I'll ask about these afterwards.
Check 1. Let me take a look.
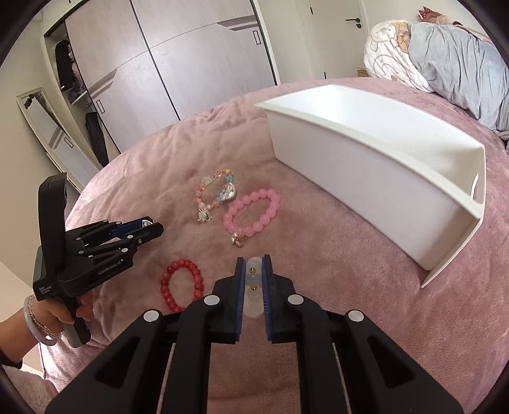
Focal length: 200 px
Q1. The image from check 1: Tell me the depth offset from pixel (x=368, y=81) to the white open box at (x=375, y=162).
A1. -39 cm.

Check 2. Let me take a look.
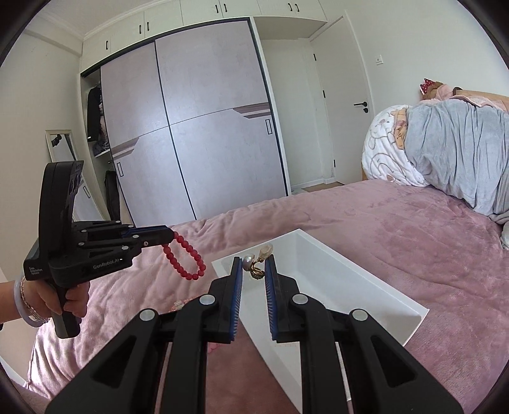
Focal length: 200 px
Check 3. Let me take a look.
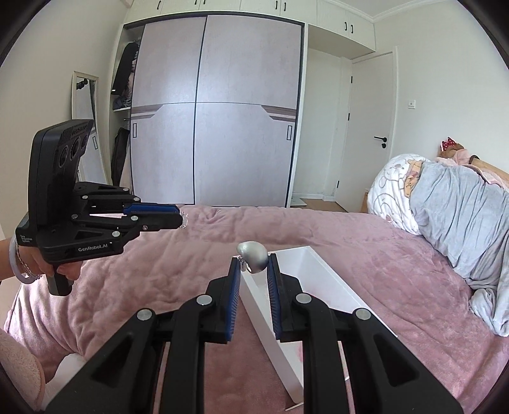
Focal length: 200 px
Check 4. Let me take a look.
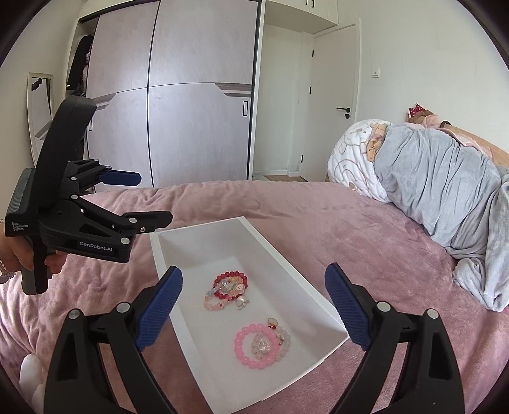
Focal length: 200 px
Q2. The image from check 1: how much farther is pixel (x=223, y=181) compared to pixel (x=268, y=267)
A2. 20 cm.

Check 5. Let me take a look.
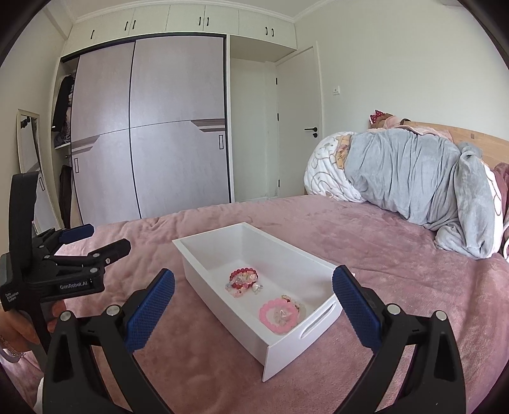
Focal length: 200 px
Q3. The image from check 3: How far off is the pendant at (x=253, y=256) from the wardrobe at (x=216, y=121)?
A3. 170 cm.

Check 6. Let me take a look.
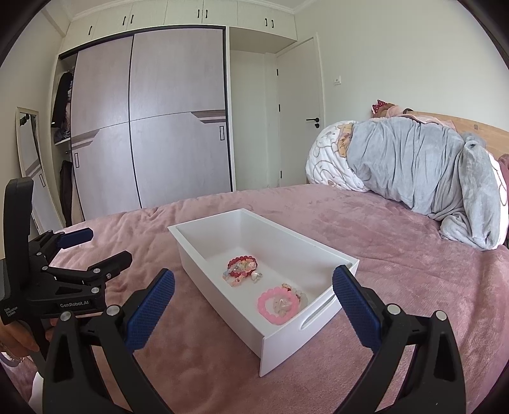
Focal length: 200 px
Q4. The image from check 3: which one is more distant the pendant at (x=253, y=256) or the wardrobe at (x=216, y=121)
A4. The wardrobe.

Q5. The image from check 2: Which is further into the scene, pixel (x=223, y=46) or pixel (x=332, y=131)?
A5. Pixel (x=332, y=131).

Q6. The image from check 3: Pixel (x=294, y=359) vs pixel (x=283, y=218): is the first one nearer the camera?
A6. Yes.

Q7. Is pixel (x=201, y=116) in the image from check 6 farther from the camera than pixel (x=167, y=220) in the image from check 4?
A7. Yes.

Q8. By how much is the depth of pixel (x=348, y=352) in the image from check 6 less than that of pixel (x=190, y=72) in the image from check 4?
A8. 107 cm.

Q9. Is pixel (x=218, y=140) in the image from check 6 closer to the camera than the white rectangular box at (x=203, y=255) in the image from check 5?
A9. No.

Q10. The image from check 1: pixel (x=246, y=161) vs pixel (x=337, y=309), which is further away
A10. Pixel (x=246, y=161).

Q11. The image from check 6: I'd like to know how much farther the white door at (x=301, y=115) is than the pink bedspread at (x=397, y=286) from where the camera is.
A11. 179 cm.

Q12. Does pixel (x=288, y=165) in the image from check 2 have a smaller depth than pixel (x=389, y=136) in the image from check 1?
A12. No.

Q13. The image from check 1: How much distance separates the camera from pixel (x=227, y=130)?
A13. 42 cm.

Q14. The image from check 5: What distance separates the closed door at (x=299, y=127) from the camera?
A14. 216 cm.

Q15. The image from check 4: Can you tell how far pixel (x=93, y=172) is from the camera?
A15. 16 cm.

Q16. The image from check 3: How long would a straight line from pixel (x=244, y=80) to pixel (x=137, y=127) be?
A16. 107 cm.

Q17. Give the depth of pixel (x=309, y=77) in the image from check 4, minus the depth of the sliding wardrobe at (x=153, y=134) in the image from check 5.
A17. 55 cm.

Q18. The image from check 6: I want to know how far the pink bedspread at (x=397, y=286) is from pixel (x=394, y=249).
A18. 17 cm.

